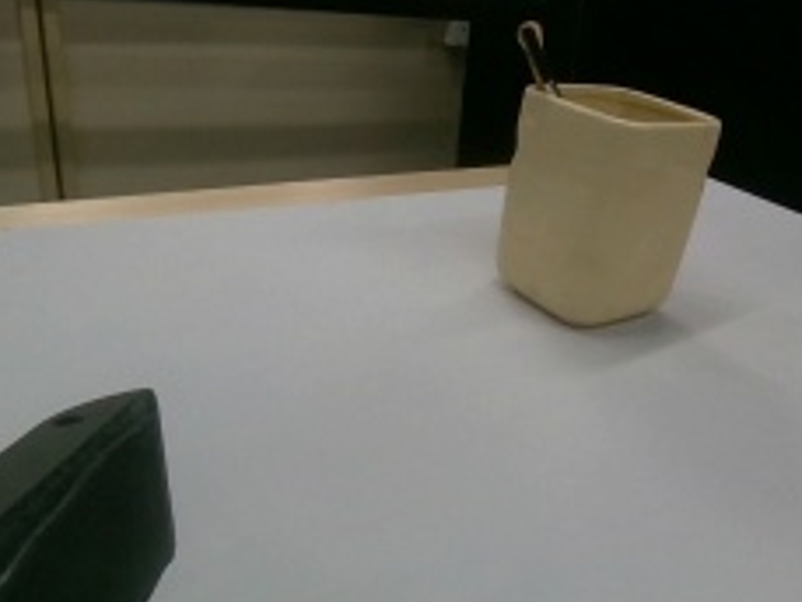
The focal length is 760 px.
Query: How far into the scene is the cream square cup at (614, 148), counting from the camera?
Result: 14.0 in
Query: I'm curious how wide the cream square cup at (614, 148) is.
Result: 4.0 in
